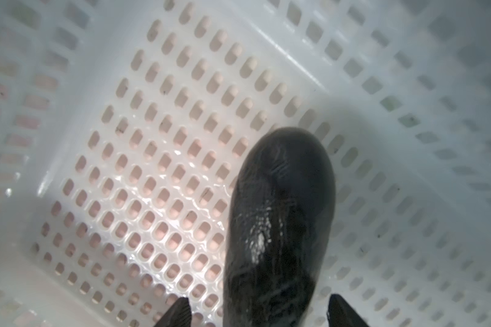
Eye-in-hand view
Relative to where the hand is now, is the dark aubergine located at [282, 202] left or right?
Confirmed: right.
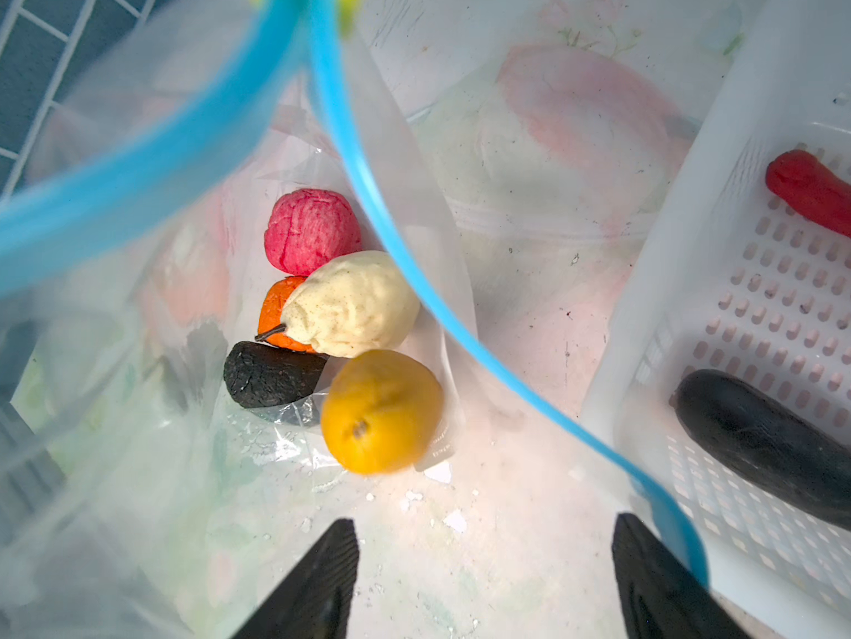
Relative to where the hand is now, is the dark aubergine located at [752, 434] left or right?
Confirmed: right.
